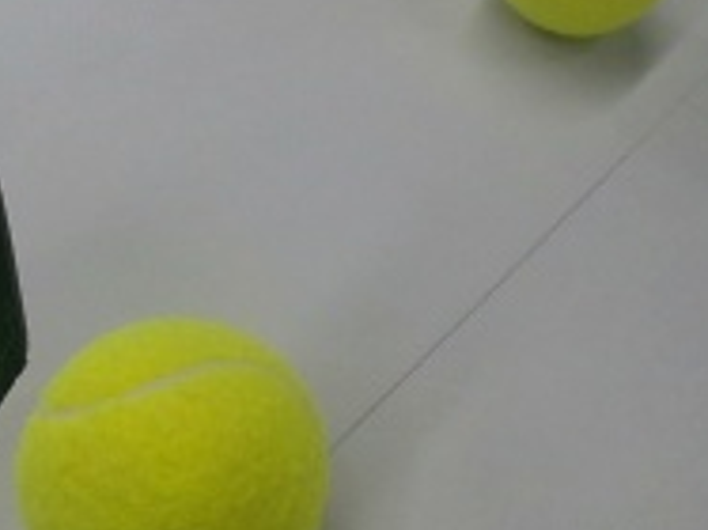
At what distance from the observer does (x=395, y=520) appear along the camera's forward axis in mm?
209

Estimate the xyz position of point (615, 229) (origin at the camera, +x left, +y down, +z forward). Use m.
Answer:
(-0.084, -0.012, 0.265)

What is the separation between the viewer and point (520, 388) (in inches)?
9.13

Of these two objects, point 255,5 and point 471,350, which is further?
point 255,5

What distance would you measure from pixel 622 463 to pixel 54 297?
0.167m

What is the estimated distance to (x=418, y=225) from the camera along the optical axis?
0.262 meters

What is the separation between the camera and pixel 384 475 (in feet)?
0.708

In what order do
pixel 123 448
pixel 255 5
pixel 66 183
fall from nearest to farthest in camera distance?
pixel 123 448
pixel 66 183
pixel 255 5

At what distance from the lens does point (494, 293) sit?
249mm

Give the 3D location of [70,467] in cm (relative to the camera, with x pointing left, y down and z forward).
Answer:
(5.3, 3.8, 15.3)

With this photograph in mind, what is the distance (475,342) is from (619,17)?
130mm

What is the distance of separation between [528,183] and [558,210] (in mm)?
14

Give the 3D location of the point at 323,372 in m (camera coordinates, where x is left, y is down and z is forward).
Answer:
(0.008, 0.030, 0.231)

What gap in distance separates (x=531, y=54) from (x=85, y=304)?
185mm

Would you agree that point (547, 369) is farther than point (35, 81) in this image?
No

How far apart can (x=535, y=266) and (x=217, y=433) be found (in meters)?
0.133

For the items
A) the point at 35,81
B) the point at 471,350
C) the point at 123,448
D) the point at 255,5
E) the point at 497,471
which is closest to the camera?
the point at 123,448

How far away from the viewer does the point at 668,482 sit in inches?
8.59

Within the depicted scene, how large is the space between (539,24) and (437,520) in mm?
183

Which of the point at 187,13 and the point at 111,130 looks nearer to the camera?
the point at 111,130

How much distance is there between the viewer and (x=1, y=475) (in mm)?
210

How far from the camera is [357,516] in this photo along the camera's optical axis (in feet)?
0.686

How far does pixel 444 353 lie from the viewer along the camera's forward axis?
237mm
